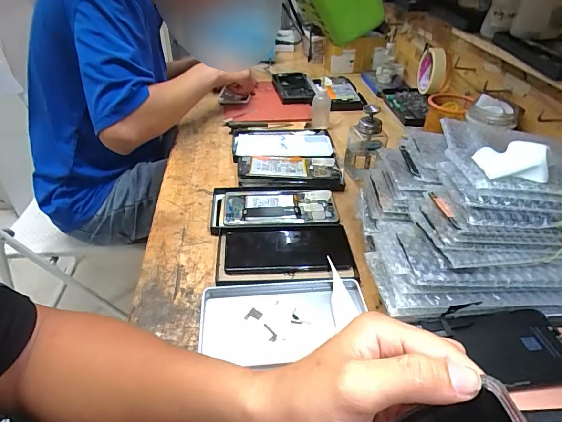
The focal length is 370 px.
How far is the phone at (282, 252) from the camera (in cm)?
49.2
